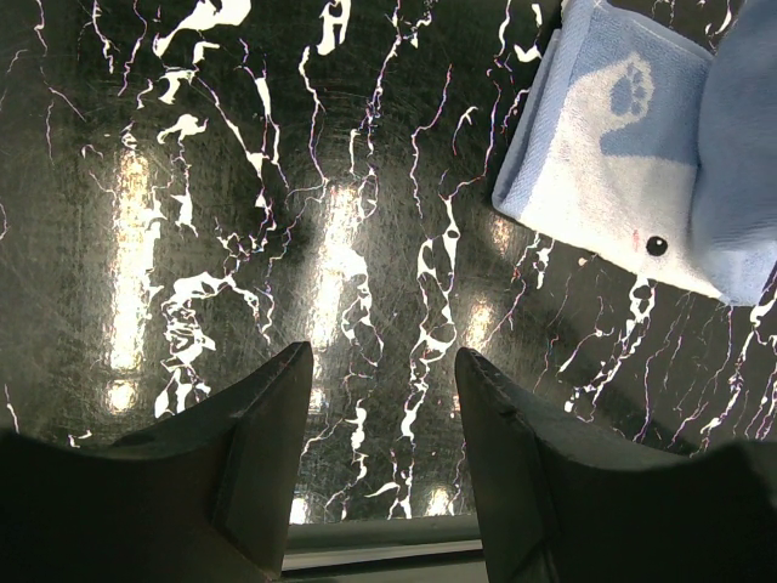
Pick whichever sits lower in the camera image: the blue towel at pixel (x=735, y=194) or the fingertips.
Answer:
The fingertips.
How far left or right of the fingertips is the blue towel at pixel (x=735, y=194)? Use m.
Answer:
0.206 meters to the right.
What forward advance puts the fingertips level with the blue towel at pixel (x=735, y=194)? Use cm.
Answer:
14.5 centimeters.
